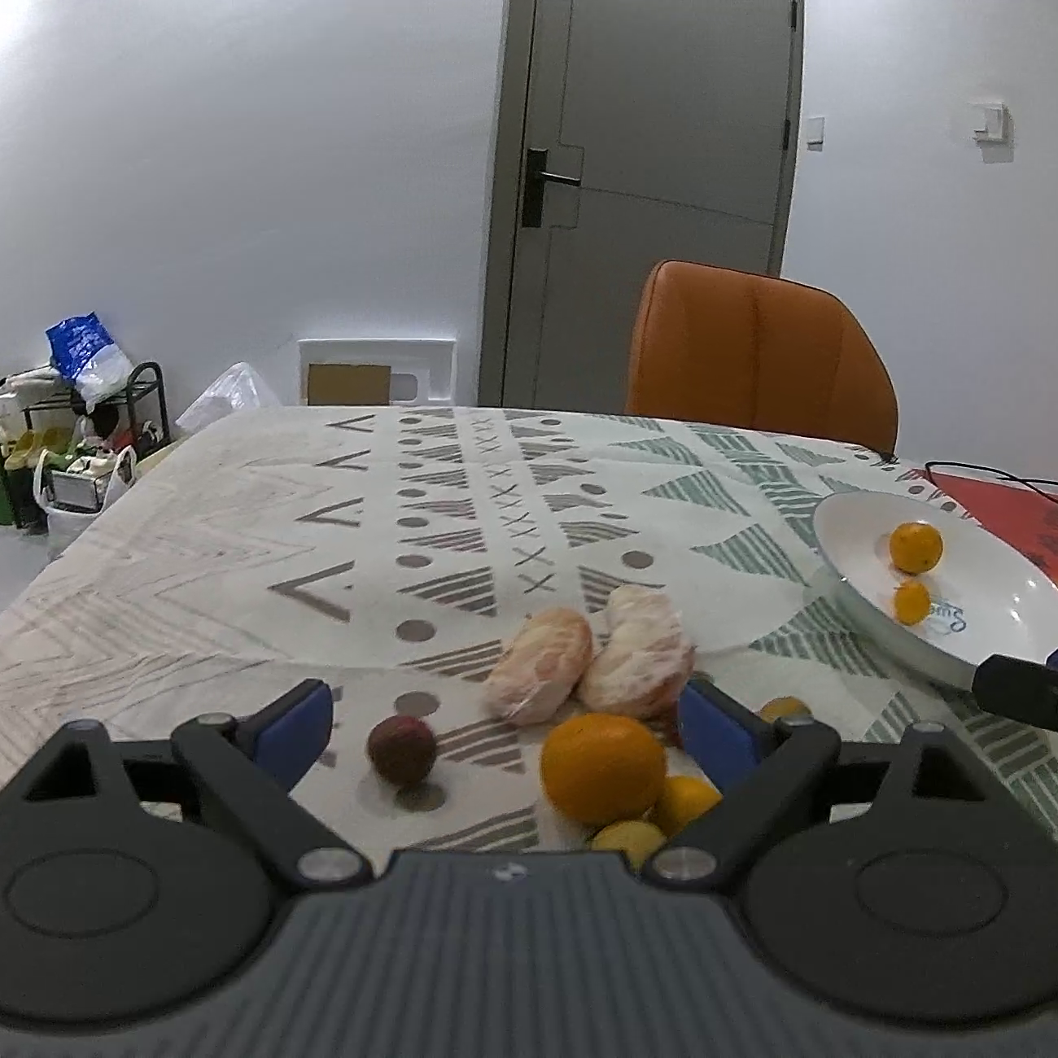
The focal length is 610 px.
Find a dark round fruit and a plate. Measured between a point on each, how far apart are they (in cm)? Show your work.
Dark round fruit: pixel (399, 747), depth: about 20.0 cm
Plate: pixel (991, 601), depth: about 32.1 cm
Difference across the image: about 37.4 cm
Depth difference = 32.1 - 20.0 = 12.1 cm
Straight-line distance = sqrt(difference across the image^2 + depth difference^2) = sqrt(37.4^2 + 12.1^2) = 39.3 cm
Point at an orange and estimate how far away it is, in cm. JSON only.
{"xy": [602, 766], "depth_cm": 18.1}
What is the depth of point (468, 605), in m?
0.30
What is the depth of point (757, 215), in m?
1.52
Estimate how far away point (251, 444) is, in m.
0.46
